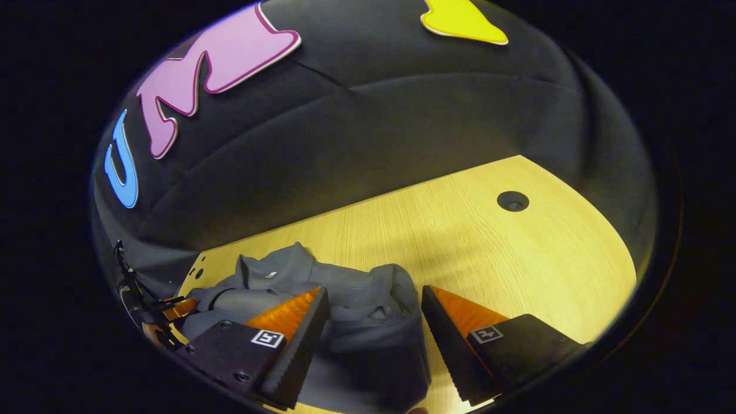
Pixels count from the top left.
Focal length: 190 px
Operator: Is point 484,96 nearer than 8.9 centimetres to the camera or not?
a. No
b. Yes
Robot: a
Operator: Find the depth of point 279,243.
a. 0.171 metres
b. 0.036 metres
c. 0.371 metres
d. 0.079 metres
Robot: c
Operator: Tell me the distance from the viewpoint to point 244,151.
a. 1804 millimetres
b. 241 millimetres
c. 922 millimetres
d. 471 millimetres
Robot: b
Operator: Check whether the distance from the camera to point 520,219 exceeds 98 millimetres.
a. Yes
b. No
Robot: a
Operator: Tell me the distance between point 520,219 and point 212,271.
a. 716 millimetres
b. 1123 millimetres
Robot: a
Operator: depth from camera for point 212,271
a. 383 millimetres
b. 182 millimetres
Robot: a
